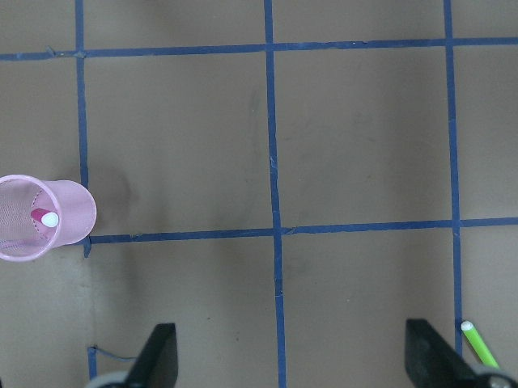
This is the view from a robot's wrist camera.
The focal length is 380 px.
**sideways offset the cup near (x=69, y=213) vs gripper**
0.218 m to the left.

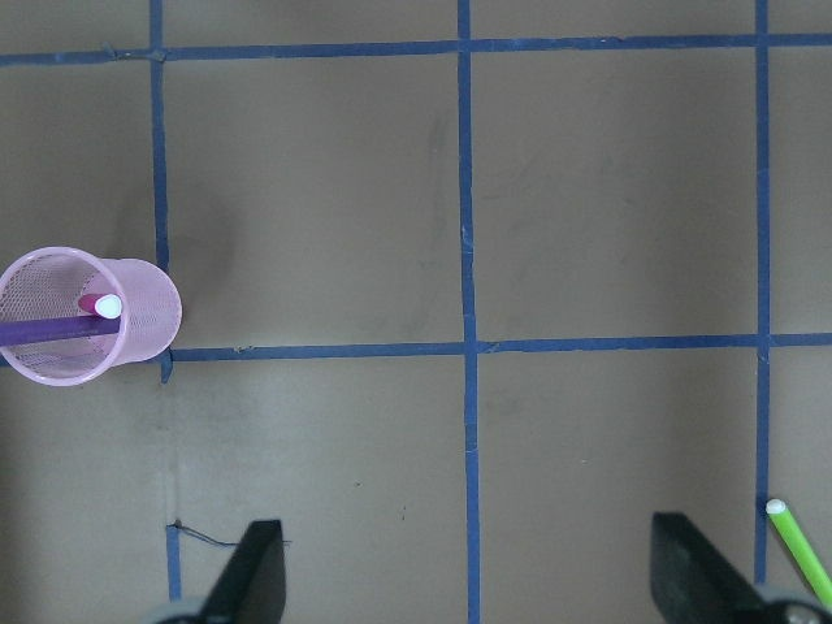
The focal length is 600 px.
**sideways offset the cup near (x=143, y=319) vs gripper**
0.200 m to the left.

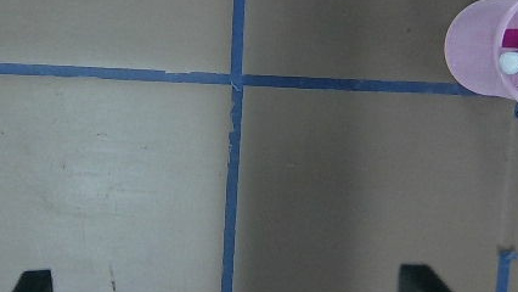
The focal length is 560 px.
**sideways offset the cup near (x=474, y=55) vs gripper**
0.207 m to the right.

